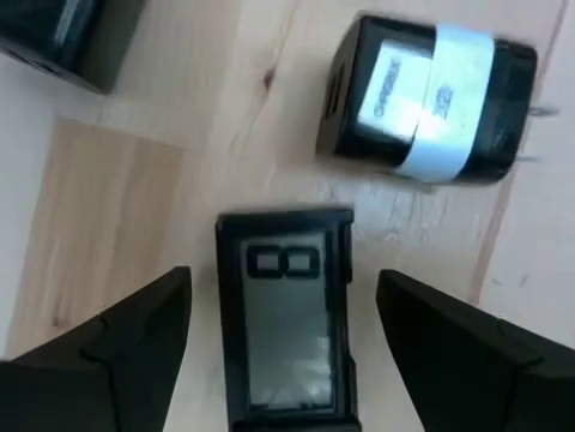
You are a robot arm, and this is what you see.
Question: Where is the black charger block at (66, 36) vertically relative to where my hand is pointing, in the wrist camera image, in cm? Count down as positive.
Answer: -6.3

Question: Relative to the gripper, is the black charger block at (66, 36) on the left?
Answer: Yes

